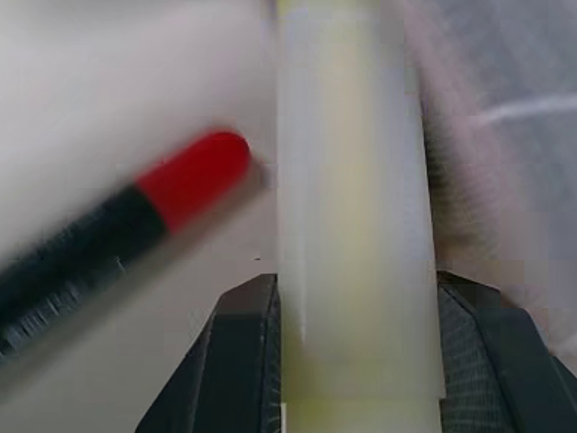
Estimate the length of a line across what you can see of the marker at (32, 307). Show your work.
Physical size ≈ 1.8 cm
Endpoints: (6, 269), (48, 330)
Size in the image = √((48 − 6)² + (330 − 269)²) = 74 px
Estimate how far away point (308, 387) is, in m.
0.086
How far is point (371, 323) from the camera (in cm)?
8.9
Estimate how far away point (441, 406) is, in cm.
8.7
